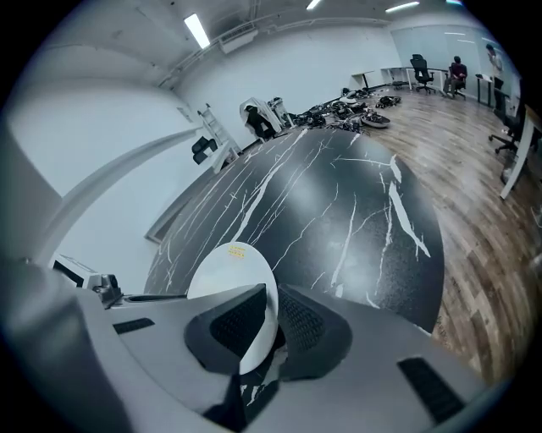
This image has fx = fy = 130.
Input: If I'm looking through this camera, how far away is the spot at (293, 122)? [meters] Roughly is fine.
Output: 2.94
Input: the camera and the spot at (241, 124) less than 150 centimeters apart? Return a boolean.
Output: false
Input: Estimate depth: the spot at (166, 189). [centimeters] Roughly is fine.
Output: 136
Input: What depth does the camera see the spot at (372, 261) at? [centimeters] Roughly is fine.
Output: 9
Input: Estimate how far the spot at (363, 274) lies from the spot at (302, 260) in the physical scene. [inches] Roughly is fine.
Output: 2
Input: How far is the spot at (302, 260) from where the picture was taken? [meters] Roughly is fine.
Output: 0.12
